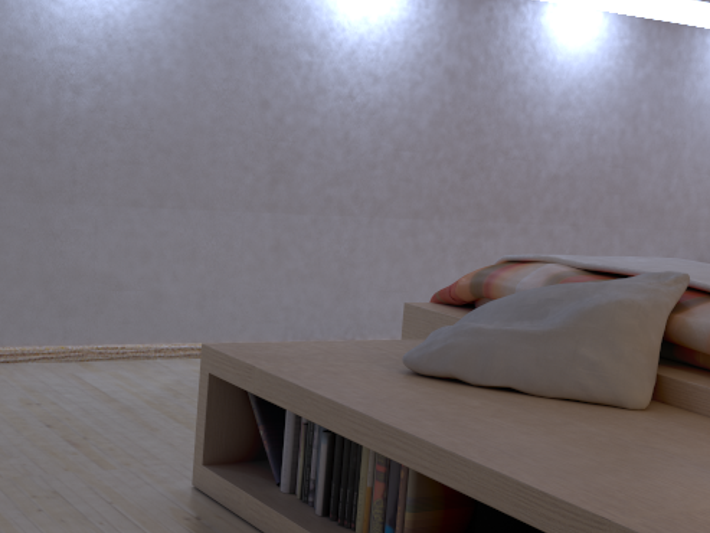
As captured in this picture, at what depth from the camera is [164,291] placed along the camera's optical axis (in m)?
4.08

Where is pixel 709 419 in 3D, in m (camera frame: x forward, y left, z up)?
(2.30, -0.64, -0.28)

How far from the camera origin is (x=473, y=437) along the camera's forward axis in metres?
2.01

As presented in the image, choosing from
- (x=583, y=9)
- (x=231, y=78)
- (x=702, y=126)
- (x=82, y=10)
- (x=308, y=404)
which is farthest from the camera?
(x=702, y=126)

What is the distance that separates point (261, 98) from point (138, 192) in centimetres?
51

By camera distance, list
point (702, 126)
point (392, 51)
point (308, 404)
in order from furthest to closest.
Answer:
point (702, 126), point (392, 51), point (308, 404)

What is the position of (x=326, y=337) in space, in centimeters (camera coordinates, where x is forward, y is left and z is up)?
(441, 10, -25)

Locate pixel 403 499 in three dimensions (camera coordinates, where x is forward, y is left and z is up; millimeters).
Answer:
(2160, -83, -393)

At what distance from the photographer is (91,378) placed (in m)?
3.71

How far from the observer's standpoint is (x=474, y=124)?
462 cm

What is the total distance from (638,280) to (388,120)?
1.97m

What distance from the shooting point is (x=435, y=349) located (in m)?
2.48

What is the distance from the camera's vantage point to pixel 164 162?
13.2 feet

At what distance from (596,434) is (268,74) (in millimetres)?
2349

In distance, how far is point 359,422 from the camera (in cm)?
213

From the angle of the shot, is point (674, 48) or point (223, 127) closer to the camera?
point (223, 127)

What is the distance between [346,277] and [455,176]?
0.57 m

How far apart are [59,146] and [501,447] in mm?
2269

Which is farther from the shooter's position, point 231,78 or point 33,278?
point 231,78

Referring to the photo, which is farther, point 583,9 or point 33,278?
point 583,9

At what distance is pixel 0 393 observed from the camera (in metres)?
3.42

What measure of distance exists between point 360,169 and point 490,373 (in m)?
2.06

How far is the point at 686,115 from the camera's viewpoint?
516 centimetres
